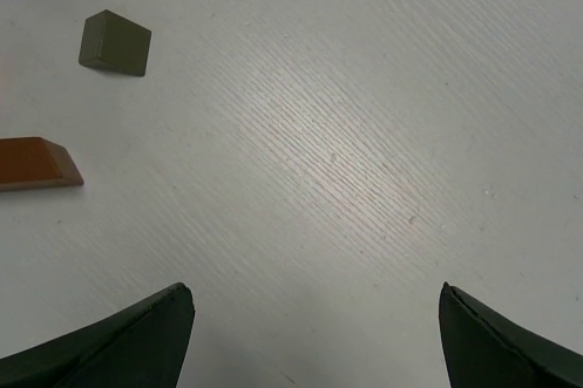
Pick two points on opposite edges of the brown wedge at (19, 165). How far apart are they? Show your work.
Actual span ≈ 2.8 cm
Edge pixels: (17, 137), (21, 188)
Apparent span = √((21 − 17)² + (188 − 137)²) = 51 px
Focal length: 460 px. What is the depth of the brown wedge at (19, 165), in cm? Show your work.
Depth = focal length × actual span / apparent span = 460 × 2.8 / 51 = 25.3 cm
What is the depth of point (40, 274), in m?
0.278
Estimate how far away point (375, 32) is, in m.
0.294
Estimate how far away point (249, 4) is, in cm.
28.7
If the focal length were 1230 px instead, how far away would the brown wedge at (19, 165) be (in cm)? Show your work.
Depth = focal length × actual span / apparent span = 1230 × 2.8 / 51 = 67.5 cm
